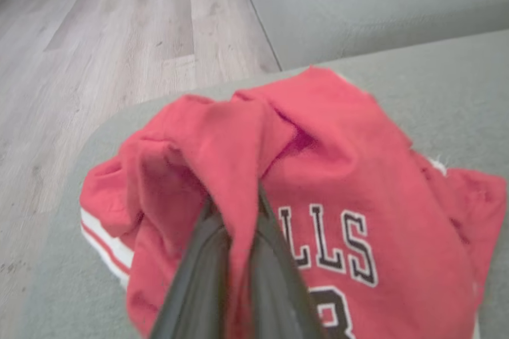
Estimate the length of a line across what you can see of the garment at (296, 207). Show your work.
Physical size ≈ 25.7 cm
Edge pixels: (81, 204), (504, 211)
Size in the image = √((504 − 81)² + (211 − 204)²) = 423 px
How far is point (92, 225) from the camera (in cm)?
16.8
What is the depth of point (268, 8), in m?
0.794
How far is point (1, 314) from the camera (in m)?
0.586
